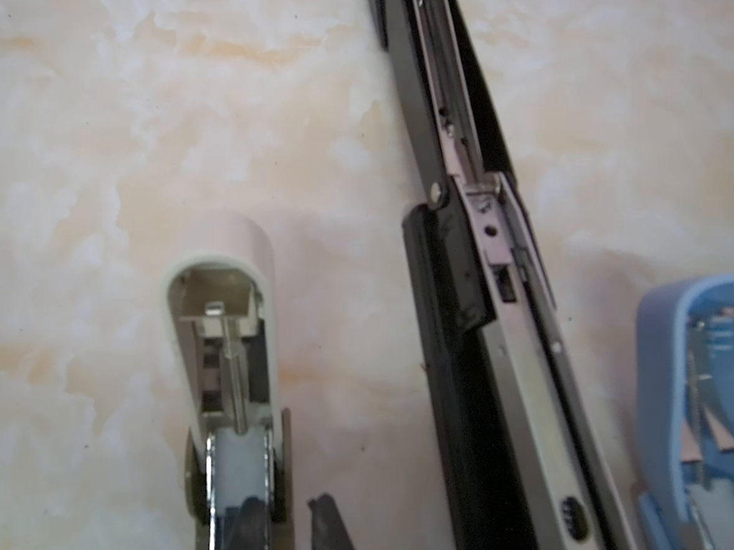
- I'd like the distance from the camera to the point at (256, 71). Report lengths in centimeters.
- It's 17.5 centimeters away.
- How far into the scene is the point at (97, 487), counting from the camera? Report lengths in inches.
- That's 4.4 inches.
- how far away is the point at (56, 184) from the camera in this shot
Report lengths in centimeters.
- Around 14.1 centimeters.
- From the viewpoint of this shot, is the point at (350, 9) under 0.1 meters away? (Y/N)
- N
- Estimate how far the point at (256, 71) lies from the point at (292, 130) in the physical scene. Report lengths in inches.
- Looks like 1.3 inches.
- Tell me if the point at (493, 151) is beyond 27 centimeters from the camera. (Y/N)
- N
